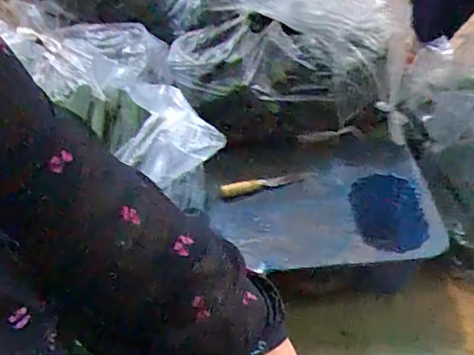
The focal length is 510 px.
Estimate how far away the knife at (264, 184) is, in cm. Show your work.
Opposite edges: (219, 194), (309, 172)
True span across the view ≈ 18.1 cm
Span in the image = √((309 − 219)² + (194 − 172)²) = 93 px
Distance = focal length × true span ÷ span in the image = 510 × 18.1 ÷ 93 = 99.3 cm
